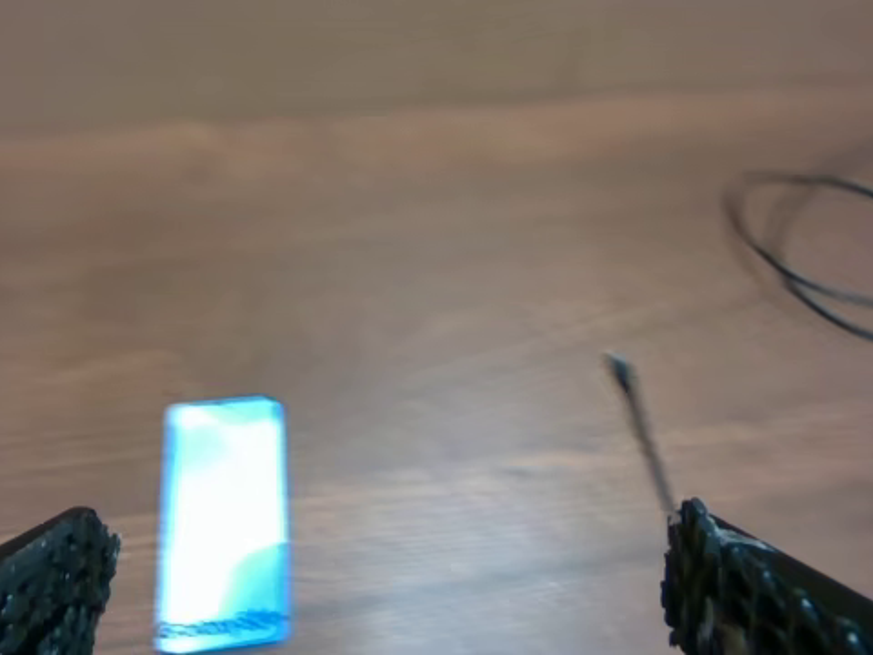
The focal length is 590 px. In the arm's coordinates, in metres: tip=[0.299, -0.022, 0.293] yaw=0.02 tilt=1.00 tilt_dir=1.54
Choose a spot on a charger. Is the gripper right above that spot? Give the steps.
Charger: at (639, 437)
Where the gripper would land: (352, 645)
Offset right in the picture ≈ 0.204 m
Offset up in the picture ≈ 0.136 m
Picture right, in the arm's axes = (cos(yaw), sin(yaw)) = (cos(0.02), sin(0.02)) = (1.000, 0.020)
Picture up, in the arm's axes = (-sin(yaw), cos(yaw)) = (-0.020, 1.000)
Move = offset right * picture right + offset up * picture up = 0.204 * (1.000, 0.020) + 0.136 * (-0.020, 1.000) = (0.201, 0.140) m
Target = tip + move = (0.299, -0.022) + (0.201, 0.140) = (0.500, 0.118) m
Length of the move = sqrt(0.201^2 + 0.140^2) = 0.245 m
Lined up (within 0.02 m)? 0.245 >= 0.02, so no
